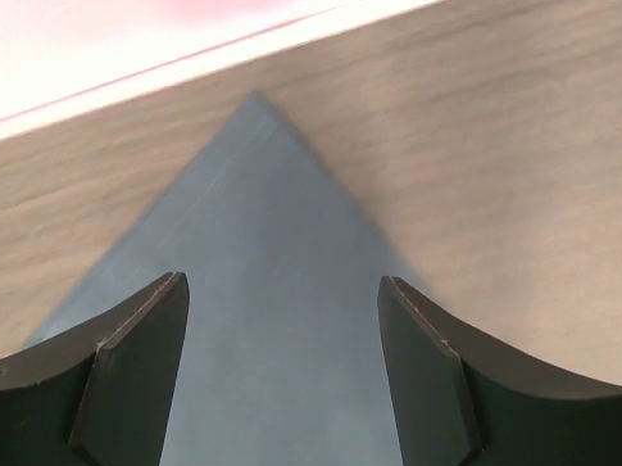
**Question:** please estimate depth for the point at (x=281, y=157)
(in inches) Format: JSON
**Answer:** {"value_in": 9.2}

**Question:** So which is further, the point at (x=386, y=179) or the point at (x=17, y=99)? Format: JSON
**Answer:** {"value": "point at (x=17, y=99)"}

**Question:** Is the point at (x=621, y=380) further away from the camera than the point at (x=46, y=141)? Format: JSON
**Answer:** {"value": false}

